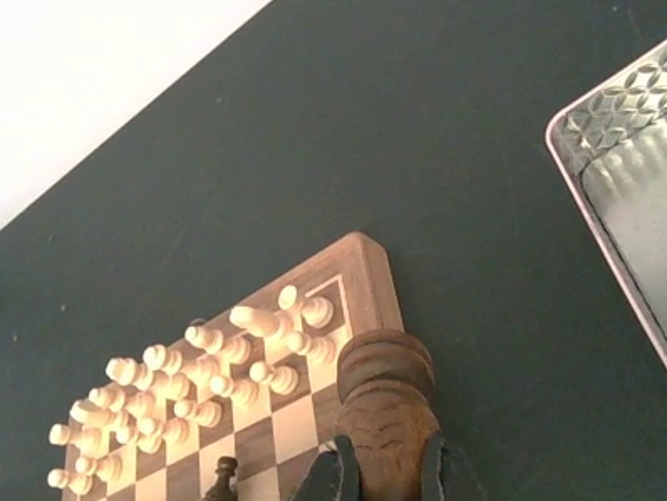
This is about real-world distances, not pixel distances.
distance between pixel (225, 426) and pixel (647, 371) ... 24.0 centimeters
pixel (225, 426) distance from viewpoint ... 39.5 centimeters
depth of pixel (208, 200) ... 55.0 centimeters
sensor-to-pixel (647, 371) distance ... 27.5 centimeters
